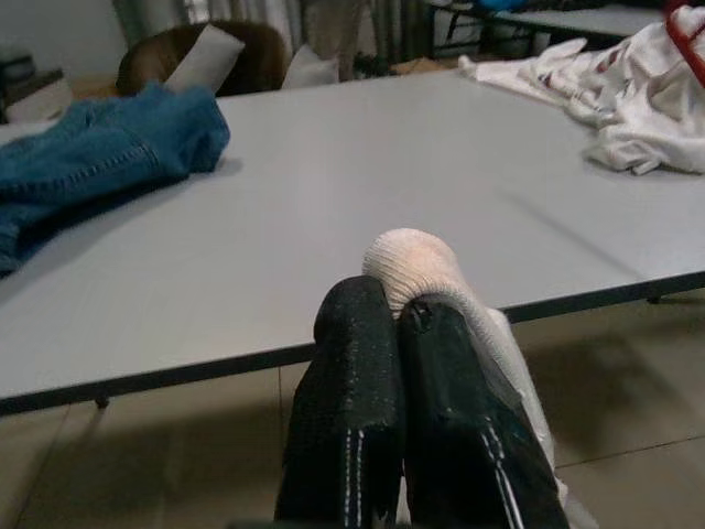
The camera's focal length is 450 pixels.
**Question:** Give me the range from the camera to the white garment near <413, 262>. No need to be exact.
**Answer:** about 91 mm

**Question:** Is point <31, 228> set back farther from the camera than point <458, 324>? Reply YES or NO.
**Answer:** YES

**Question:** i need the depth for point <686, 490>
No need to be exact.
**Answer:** about 831 mm

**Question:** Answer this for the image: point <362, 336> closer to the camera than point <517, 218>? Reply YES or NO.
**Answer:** YES

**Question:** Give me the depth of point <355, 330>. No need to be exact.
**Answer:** about 72 mm

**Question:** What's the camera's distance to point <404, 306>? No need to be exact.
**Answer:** about 83 mm

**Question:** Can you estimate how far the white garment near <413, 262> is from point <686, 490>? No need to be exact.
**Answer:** about 1045 mm

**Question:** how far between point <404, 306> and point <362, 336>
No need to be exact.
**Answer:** about 15 mm

